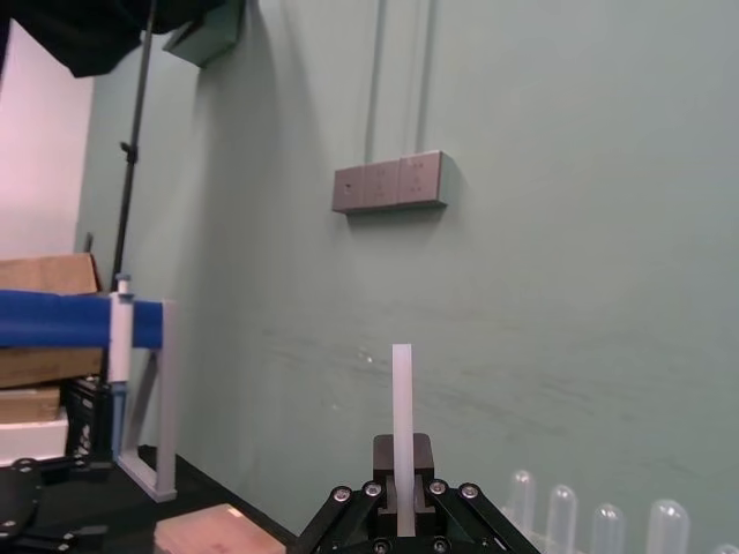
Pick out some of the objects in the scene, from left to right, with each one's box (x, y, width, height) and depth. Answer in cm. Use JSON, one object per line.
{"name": "cardboard box", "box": [0, 387, 60, 37], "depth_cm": 151.1}
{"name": "cardboard box", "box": [0, 254, 103, 134], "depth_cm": 168.1}
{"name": "white box", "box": [0, 409, 68, 57], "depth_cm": 150.8}
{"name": "wall power socket", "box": [333, 151, 117, 63], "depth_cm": 80.8}
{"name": "clear plastic tube", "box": [507, 470, 29, 67], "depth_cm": 25.0}
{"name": "clear plastic tube", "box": [546, 485, 31, 69], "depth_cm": 23.4}
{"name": "clear plastic tube", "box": [590, 503, 35, 51], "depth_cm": 21.6}

